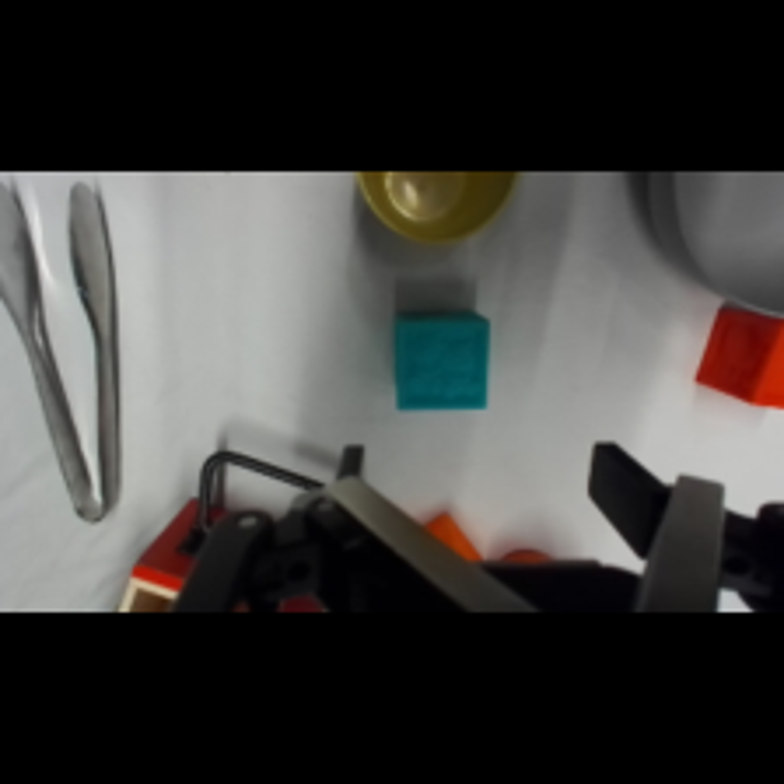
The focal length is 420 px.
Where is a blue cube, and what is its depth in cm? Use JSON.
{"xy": [442, 362], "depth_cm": 25.7}
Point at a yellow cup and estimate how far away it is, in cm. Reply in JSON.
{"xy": [418, 204], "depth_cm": 27.5}
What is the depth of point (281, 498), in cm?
34.0
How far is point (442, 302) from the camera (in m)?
0.296
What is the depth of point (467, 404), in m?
0.266
